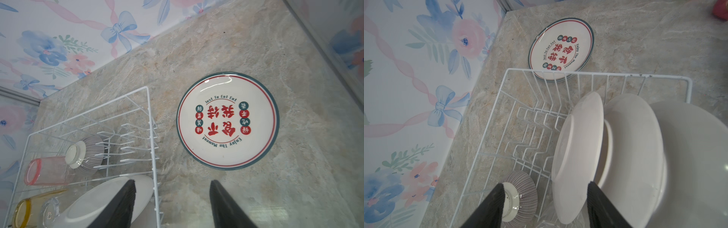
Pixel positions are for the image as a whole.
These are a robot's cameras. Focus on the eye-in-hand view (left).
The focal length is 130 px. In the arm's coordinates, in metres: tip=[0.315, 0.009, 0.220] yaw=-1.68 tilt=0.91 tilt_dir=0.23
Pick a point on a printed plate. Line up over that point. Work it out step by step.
Printed plate: at (227, 120)
Where the gripper would land: (209, 174)
Gap right in the picture ≈ 0.053 m
Gap up in the picture ≈ 0.101 m
Picture right, in the arm's axes = (cos(yaw), sin(yaw)) = (cos(-1.68), sin(-1.68)) = (-0.109, -0.994)
Picture up, in the arm's axes = (-sin(yaw), cos(yaw)) = (0.994, -0.109)
Move = gap right * picture right + gap up * picture up = 0.053 * (-0.109, -0.994) + 0.101 * (0.994, -0.109) = (0.095, -0.064) m
Goal = tip + move = (0.315, 0.009) + (0.095, -0.064) = (0.410, -0.055) m
Distance to move = sqrt(0.095^2 + (-0.064)^2) = 0.115 m
Already lined up (within 0.02 m)? 0.115 >= 0.02, so no
